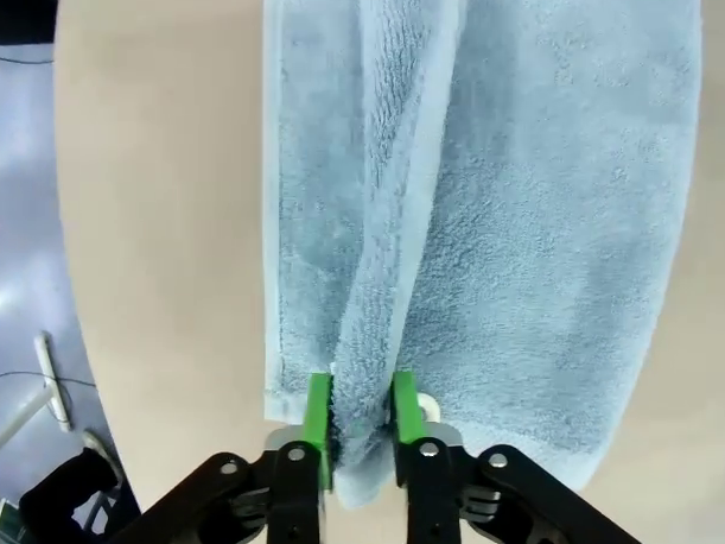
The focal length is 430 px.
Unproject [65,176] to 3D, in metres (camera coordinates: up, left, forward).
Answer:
(0.046, 0.139, 0.165)

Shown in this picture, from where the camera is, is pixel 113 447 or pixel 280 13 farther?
pixel 113 447

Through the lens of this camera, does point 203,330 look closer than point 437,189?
No

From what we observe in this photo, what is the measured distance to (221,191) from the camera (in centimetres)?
15.9

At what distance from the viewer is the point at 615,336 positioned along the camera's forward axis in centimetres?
15.2

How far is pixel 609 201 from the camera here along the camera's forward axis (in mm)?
137

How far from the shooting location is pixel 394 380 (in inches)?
5.53

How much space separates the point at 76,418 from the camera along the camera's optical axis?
153.5 centimetres

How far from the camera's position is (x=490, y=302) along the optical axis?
0.152 m

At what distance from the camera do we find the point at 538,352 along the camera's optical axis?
0.515 feet

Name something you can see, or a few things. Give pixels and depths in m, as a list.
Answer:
- towel (554, 229): 0.142 m

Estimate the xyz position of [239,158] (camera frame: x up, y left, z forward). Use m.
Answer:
(0.043, 0.046, 0.154)

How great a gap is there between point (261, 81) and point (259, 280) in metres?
0.078

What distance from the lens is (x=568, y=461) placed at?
0.556 feet

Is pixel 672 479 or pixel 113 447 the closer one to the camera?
pixel 672 479

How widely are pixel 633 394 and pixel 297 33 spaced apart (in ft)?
0.680

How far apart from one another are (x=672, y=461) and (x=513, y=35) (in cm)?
23.0

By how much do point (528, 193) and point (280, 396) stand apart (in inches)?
5.19
